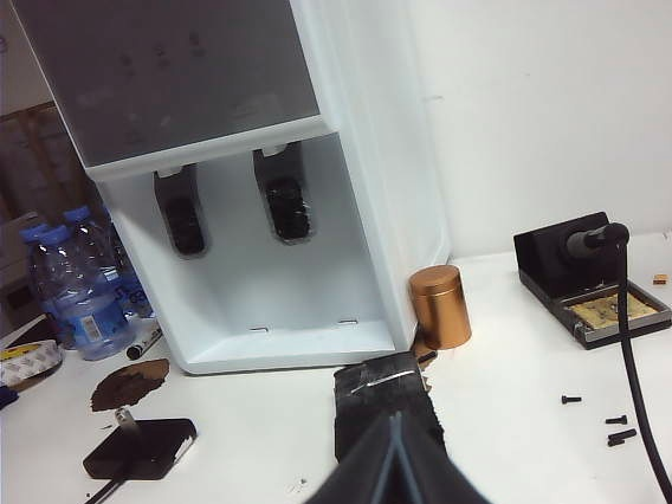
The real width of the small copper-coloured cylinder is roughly 43 mm.
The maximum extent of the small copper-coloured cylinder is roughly 74 mm.
